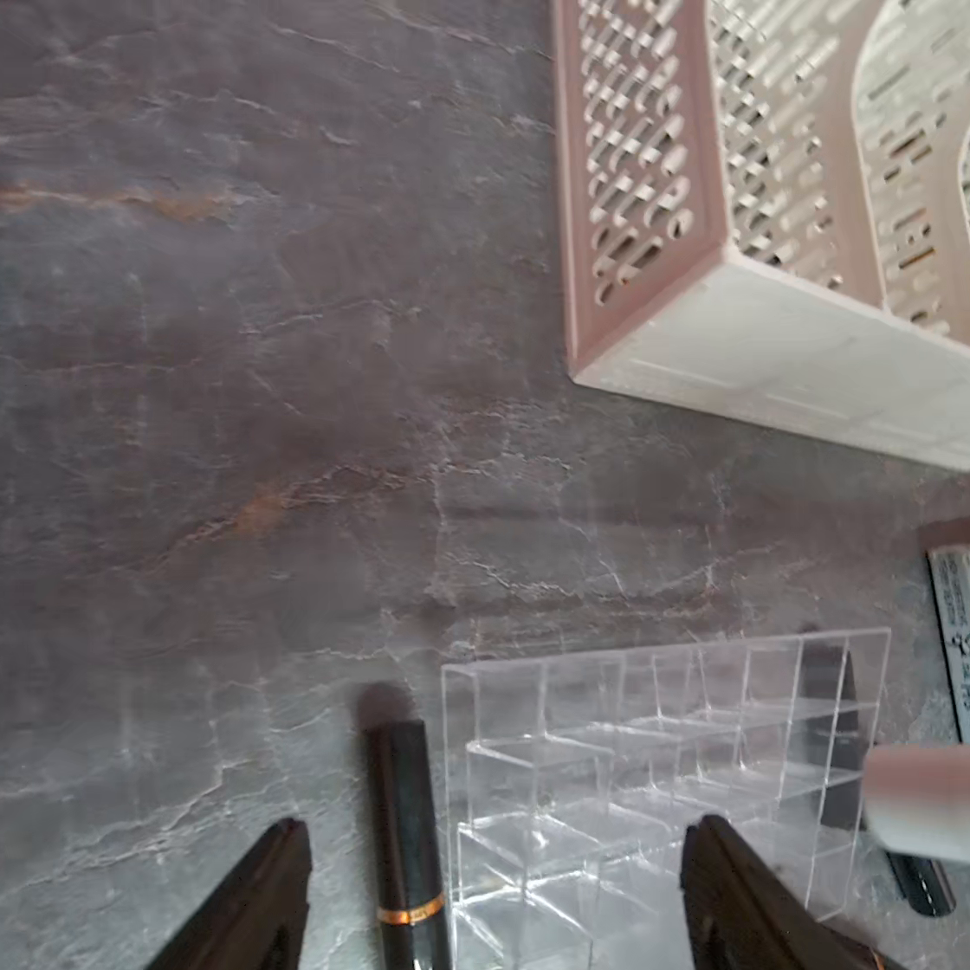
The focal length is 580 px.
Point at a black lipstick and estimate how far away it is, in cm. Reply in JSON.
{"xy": [404, 864], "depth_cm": 17.1}
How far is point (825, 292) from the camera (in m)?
0.198
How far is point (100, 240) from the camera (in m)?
0.181
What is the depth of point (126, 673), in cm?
16.3
